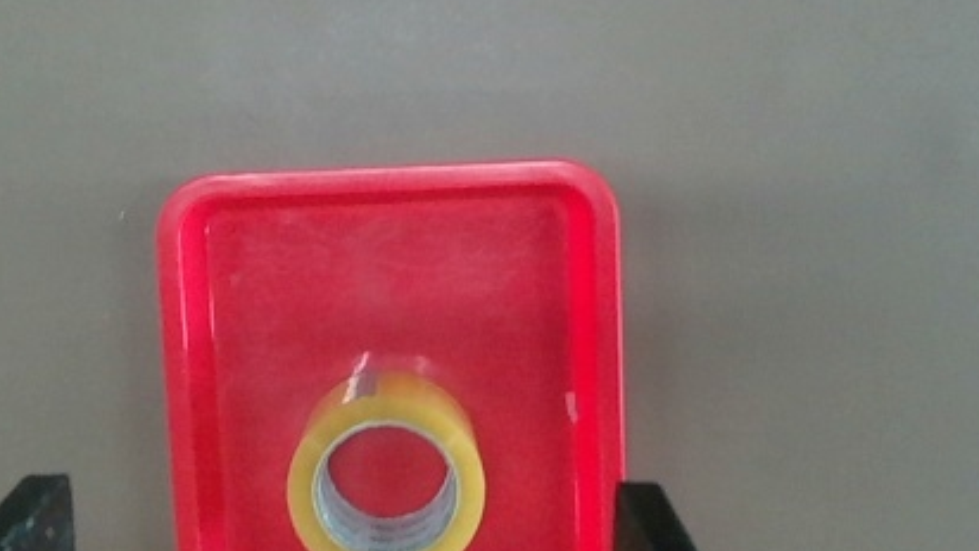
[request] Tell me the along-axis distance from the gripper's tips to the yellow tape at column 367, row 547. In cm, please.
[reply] Looks like 34.3 centimetres.
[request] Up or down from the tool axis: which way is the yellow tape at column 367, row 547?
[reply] You'd move down.
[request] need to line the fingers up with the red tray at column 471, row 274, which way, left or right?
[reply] It's right for the red tray at column 471, row 274.
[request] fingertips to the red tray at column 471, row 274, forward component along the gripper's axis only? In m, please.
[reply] Still 0.390 metres.
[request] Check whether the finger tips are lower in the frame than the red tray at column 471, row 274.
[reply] Yes.
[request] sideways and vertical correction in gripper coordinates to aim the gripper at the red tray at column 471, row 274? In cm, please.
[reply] Shift 5.0 centimetres to the right and 4.9 centimetres down.
